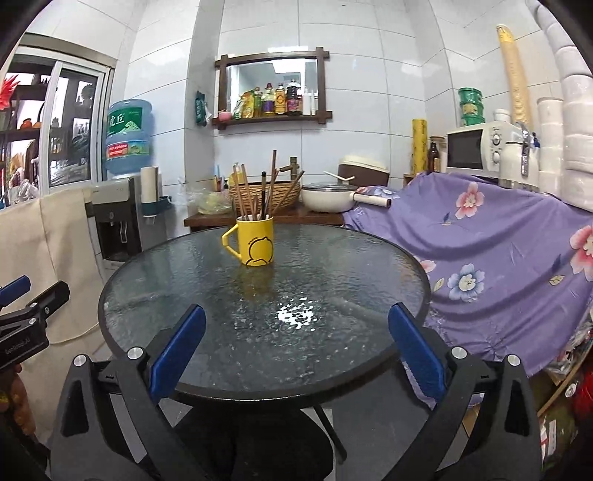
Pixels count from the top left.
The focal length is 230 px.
The estimated distance from the yellow mug near (254, 241) to the surface at (195, 224) is 28.2in.
The estimated distance from the surface at (213, 90) to the surface at (184, 150) is 23.6in.
From where the picture was taken, the yellow mug near (254, 241) is about 19.6in away.
The surface at (419, 131) lies at roughly 44.5in from the camera.
